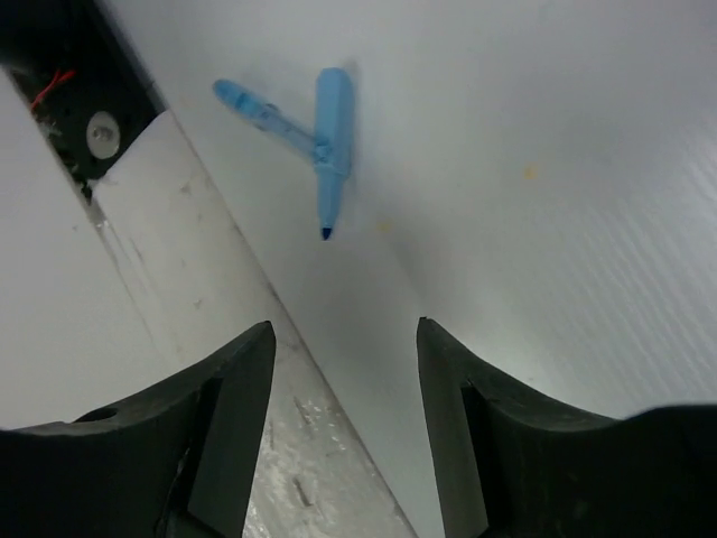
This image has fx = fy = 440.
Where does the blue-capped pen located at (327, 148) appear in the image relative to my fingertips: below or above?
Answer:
above
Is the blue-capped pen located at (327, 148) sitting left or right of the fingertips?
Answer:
left
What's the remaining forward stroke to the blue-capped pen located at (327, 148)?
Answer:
about 0.103 meters
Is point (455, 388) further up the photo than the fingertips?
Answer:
no
